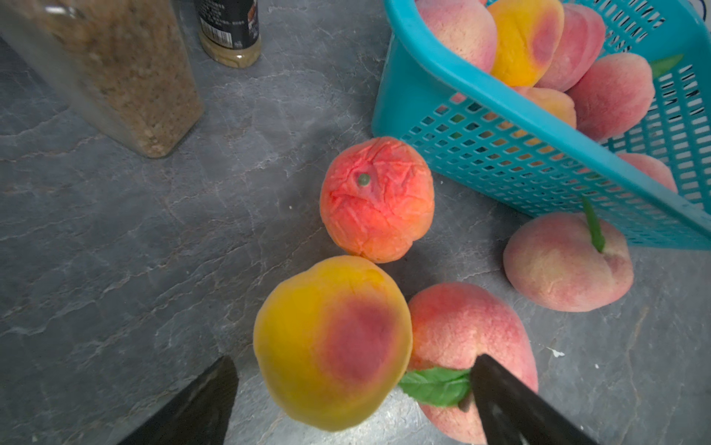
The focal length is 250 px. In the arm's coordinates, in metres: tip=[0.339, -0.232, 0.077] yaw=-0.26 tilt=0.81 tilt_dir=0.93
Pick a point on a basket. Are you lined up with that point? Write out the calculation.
Basket: pixel (539, 170)
Spot straight below the gripper: (352, 364)
Gap right in the picture ≈ 0.132 m
Gap up in the picture ≈ 0.098 m
Picture right, in the arm's axes = (cos(yaw), sin(yaw)) = (cos(-0.26), sin(-0.26)) = (0.966, -0.257)
Picture up, in the arm's axes = (-sin(yaw), cos(yaw)) = (0.257, 0.966)
Move = gap right × picture right + gap up × picture up = 0.132 × (0.966, -0.257) + 0.098 × (0.257, 0.966) = (0.153, 0.061) m
Target = tip + move = (0.339, -0.232) + (0.153, 0.061) = (0.492, -0.171) m
Length of the move = √(0.153² + 0.061²) = 0.165 m
Lined up (within 0.02 m)? 0.165 ≥ 0.02, so no
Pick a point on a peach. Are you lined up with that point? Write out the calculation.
Peach: pixel (331, 325)
Spot straight below the gripper: (352, 364)
Gap right in the picture ≈ -0.008 m
Gap up in the picture ≈ 0.013 m
Picture right, in the arm's axes = (cos(yaw), sin(yaw)) = (cos(-0.26), sin(-0.26)) = (0.966, -0.257)
Picture up, in the arm's axes = (-sin(yaw), cos(yaw)) = (0.257, 0.966)
Move = gap right × picture right + gap up × picture up = -0.008 × (0.966, -0.257) + 0.013 × (0.257, 0.966) = (-0.004, 0.015) m
Target = tip + move = (0.339, -0.232) + (-0.004, 0.015) = (0.335, -0.217) m
Length of the move = √((-0.004)² + 0.015²) = 0.016 m
Lined up (within 0.02 m)? 0.016 < 0.02, so yes
